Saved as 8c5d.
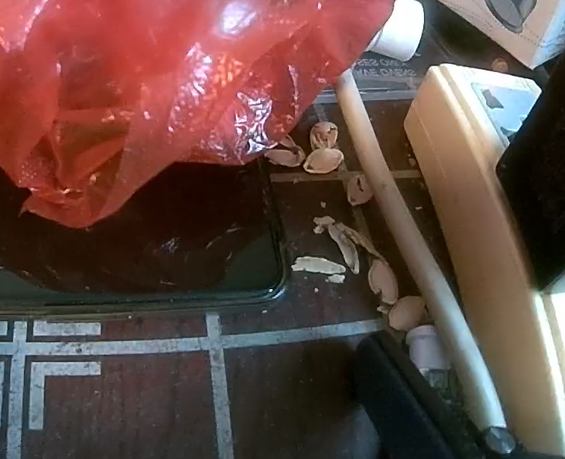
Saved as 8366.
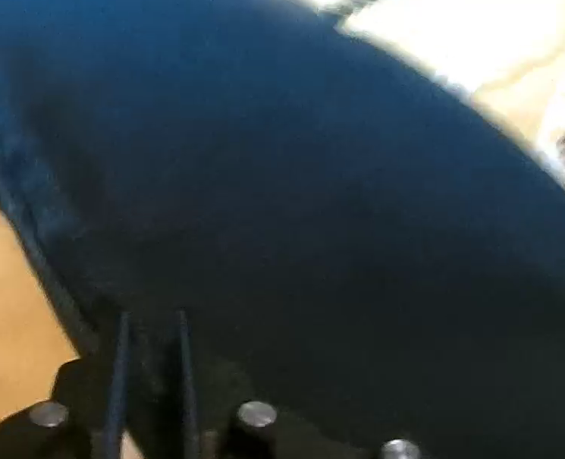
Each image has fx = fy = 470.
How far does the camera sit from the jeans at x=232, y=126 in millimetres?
184 mm
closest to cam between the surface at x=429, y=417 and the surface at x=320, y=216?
the surface at x=429, y=417
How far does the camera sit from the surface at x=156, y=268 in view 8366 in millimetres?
146 mm
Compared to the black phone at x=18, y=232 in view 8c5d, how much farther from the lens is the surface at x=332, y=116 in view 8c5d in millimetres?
59 mm
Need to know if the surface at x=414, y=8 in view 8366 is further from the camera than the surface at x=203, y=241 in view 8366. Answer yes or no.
yes
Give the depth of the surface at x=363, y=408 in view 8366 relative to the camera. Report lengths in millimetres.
143 mm
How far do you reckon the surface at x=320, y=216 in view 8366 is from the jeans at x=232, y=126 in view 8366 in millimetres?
51 mm
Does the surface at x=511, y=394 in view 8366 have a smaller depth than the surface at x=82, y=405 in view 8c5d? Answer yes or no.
no
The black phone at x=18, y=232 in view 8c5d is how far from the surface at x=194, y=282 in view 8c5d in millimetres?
63 mm
